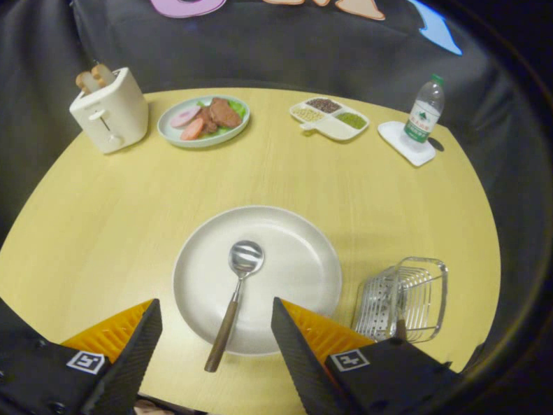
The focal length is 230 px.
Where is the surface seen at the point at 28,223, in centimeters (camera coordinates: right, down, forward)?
(-58.5, 3.4, 30.2)

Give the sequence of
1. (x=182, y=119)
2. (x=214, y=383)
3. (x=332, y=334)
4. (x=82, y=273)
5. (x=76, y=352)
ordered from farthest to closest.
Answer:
(x=182, y=119)
(x=82, y=273)
(x=214, y=383)
(x=332, y=334)
(x=76, y=352)

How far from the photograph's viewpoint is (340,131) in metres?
0.475

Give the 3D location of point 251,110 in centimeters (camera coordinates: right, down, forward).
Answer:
(-5.3, -29.4, 55.4)

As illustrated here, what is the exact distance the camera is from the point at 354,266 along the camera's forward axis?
297mm

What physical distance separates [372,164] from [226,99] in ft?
1.304

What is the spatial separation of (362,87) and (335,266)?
684 mm

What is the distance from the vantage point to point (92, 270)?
0.855 feet

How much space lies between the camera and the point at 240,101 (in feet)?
1.699

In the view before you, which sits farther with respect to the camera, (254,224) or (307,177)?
(307,177)

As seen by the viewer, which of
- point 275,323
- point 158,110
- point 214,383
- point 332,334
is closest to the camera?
point 332,334

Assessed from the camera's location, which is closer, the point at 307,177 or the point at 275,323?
the point at 275,323

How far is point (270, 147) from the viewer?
1.480 ft

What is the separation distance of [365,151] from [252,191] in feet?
0.902

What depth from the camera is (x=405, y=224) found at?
13.59 inches

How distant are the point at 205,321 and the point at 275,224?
0.579 feet

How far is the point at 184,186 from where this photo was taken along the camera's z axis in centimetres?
37.8

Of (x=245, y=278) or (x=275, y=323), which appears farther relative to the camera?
(x=245, y=278)

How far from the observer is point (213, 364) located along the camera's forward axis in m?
0.173

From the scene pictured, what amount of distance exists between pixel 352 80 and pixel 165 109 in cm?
60.3

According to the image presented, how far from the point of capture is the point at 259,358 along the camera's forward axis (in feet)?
0.706

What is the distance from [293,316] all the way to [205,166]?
36.3 cm

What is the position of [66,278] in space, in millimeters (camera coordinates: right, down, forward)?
(-340, 135, 243)
